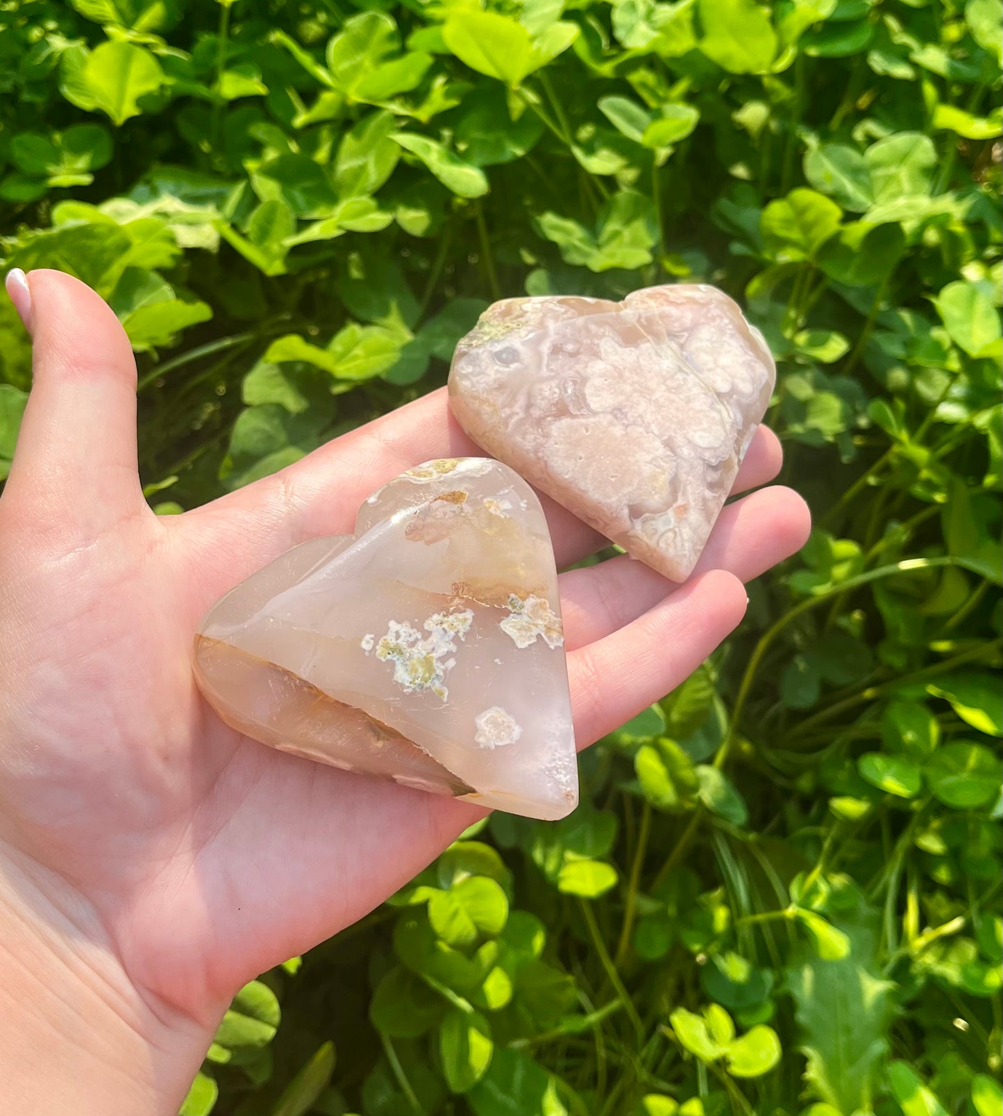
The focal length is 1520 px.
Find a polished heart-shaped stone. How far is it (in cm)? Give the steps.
Position in the image: (411, 645)
Endpoints: (201, 629), (562, 655)
Size in the image = √((562 - 201)² + (655 - 629)²) = 362 px
True size ≈ 6.4 cm
Depth = focal length · true size / size in the image = 1520 · 6.4 / 362 = 26.9 cm
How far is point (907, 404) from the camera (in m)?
0.339
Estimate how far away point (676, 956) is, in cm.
32.4
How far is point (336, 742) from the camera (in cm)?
26.8
